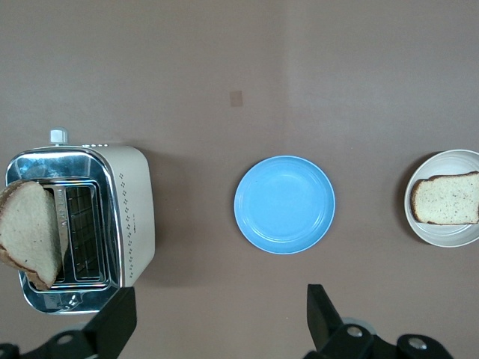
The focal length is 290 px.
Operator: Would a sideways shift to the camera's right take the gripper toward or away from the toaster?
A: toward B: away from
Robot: B
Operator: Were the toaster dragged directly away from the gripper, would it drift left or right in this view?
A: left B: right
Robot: A
